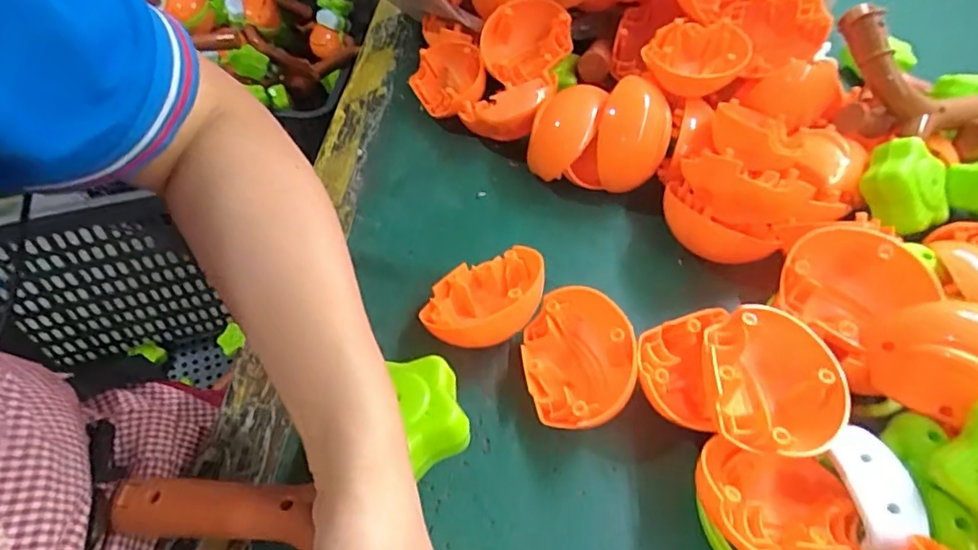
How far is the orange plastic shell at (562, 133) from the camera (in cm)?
48.1
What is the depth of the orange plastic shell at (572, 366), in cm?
36.3
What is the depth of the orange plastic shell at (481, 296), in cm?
38.5
